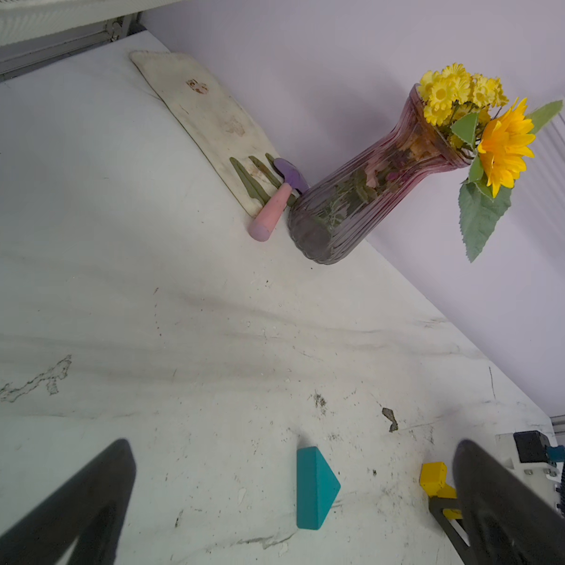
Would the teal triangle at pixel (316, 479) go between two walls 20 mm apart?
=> No
